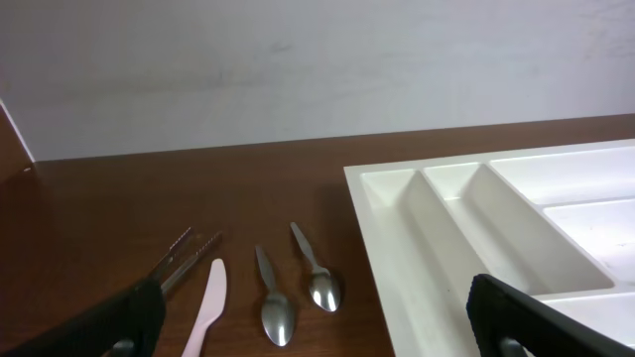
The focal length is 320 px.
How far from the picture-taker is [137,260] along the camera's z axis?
0.362 metres

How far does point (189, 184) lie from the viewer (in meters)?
0.504

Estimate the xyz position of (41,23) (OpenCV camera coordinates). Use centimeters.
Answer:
(-44.2, -24.9, 50.9)

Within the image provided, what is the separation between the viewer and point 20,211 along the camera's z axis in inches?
18.49

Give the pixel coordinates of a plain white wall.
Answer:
(298, 68)

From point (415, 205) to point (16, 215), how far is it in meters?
0.558

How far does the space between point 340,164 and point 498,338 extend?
1.477ft

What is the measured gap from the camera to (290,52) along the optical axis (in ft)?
1.796

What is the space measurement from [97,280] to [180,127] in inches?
12.96

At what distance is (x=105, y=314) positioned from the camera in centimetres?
7.1

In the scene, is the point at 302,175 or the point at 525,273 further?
the point at 302,175

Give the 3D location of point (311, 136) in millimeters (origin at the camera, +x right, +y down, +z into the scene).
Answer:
(-15, -82, 619)

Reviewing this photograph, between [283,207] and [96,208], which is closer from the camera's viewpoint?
[283,207]

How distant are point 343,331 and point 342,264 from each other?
0.256ft

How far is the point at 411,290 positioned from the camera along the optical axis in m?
0.303

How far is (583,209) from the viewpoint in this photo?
0.321m

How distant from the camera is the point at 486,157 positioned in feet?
1.349

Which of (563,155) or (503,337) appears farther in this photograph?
(563,155)
